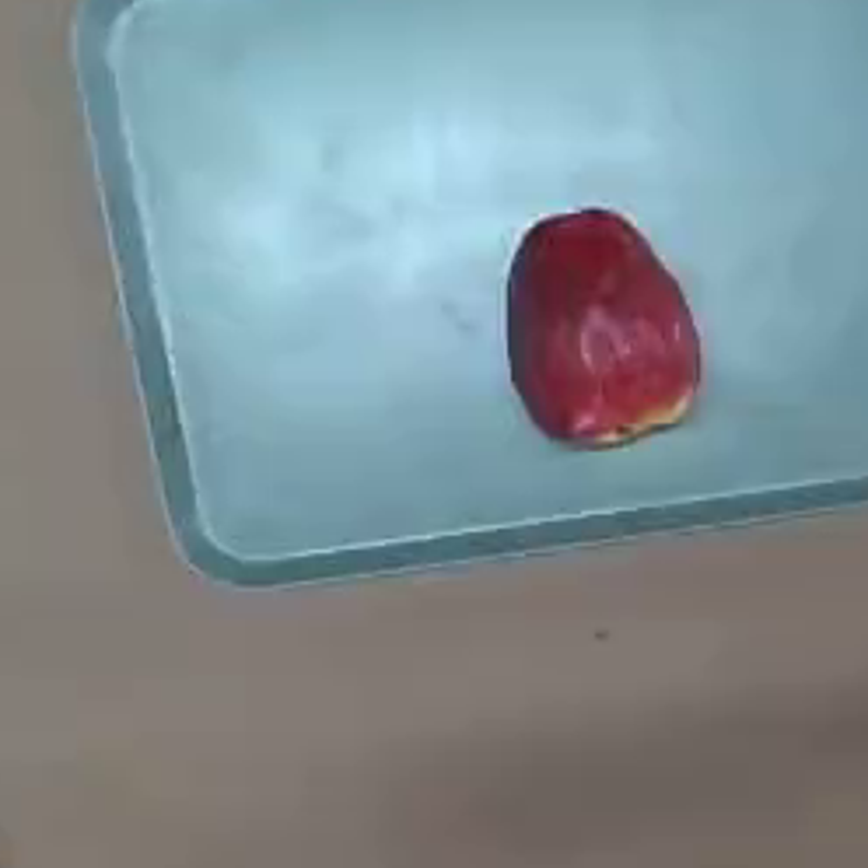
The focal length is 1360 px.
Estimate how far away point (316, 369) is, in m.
0.557
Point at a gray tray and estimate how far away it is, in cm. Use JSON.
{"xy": [337, 113], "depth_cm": 53.7}
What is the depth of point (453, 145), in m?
0.540
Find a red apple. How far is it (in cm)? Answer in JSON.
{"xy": [607, 365], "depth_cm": 48.1}
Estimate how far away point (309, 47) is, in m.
0.532
